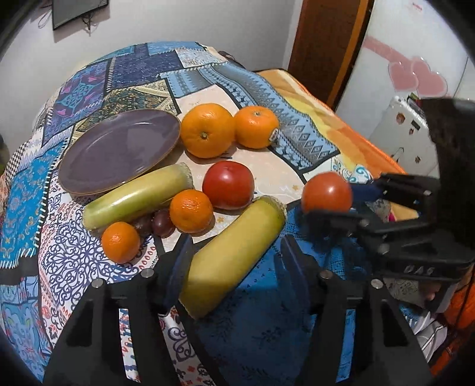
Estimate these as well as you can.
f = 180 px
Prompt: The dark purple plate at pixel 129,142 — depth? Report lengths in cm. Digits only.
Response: 21.6

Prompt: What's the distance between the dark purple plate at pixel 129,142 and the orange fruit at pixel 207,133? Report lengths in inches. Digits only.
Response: 4.8

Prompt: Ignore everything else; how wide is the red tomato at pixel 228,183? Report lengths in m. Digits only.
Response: 0.047

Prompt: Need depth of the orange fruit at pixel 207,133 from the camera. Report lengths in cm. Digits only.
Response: 19.0

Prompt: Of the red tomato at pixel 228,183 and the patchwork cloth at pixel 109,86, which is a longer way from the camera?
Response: patchwork cloth

